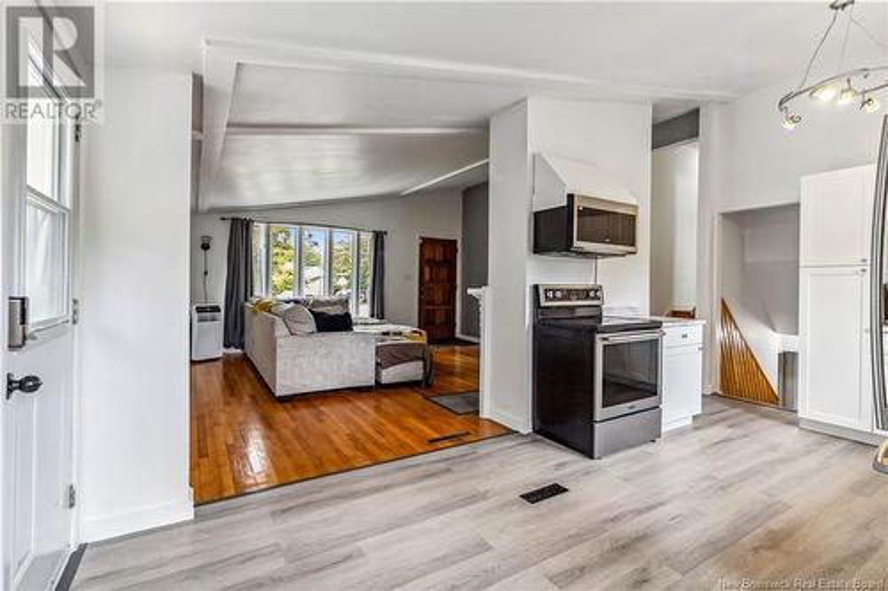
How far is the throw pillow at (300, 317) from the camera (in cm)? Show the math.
Edges: (280, 317), (313, 317)
Real size ≈ 32.3 cm
Size in the image = 313 − 280 = 33 px
Focal length ≈ 450 px
Depth = focal length × real size / size in the image = 450 × 32.3 / 33 = 440.5 cm
